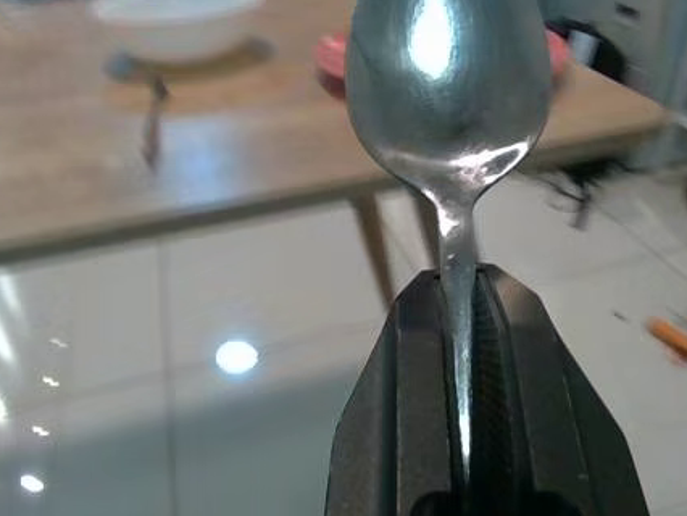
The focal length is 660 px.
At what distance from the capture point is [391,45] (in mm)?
121

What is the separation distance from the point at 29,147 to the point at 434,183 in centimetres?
43.3

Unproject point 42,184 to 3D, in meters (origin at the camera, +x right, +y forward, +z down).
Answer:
(-0.191, 0.425, -0.047)

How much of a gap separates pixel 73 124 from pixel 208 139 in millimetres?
122

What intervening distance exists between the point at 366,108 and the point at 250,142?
325 millimetres

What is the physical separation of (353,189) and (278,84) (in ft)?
0.582

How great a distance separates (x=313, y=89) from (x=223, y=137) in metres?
0.098

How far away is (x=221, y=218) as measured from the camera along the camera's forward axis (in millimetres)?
378

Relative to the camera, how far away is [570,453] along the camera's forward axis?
0.069 metres

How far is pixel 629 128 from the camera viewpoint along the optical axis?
43.3cm

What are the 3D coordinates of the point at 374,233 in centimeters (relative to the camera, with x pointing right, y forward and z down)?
(5.1, 104.3, -4.1)

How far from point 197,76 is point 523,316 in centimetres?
52.3

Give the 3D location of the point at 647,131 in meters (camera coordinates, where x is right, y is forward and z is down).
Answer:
(0.210, 0.434, -0.087)

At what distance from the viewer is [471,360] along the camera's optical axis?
80mm

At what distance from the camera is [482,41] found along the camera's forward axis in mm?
115

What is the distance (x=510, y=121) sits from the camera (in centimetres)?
12.2

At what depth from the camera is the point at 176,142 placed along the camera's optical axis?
1.491ft

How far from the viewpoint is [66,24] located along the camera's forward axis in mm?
801

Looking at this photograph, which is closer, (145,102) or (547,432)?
(547,432)
